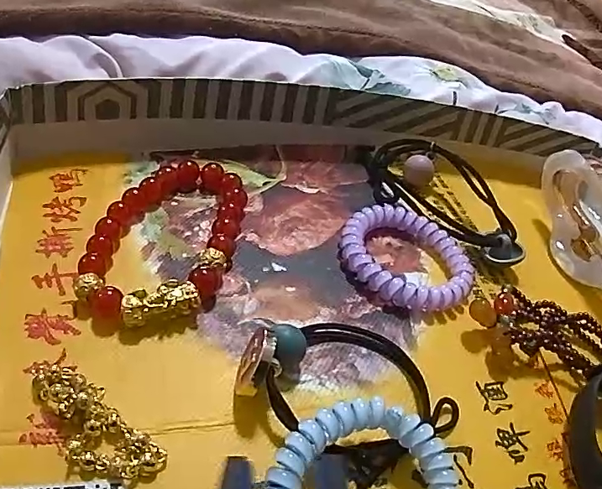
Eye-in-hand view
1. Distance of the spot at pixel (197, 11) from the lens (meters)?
I'd estimate 0.479 m.
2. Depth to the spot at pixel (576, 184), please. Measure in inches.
Approximately 8.9 in.
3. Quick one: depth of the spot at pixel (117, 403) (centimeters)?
13.2 cm, roughly.
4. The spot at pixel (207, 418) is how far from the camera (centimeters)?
Its depth is about 13.5 cm.
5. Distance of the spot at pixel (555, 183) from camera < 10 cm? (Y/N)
N
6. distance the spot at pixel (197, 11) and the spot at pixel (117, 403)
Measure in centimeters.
Just about 45.0 cm.
